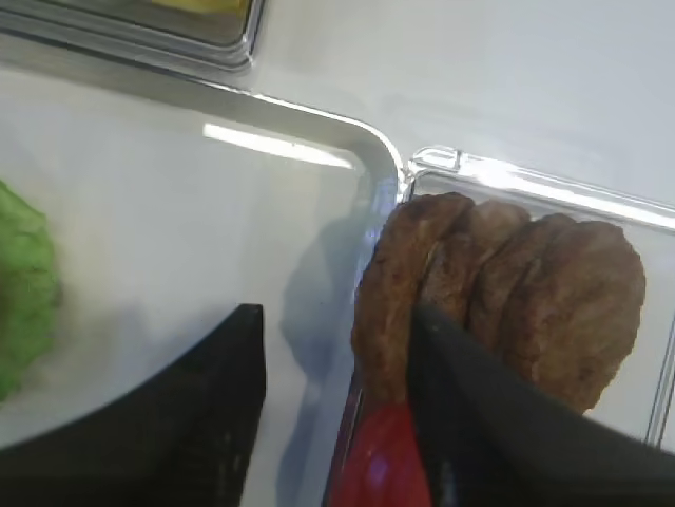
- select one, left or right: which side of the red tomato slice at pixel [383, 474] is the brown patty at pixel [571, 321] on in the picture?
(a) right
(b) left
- a
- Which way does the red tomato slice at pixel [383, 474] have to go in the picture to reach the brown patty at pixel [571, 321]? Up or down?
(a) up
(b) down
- a
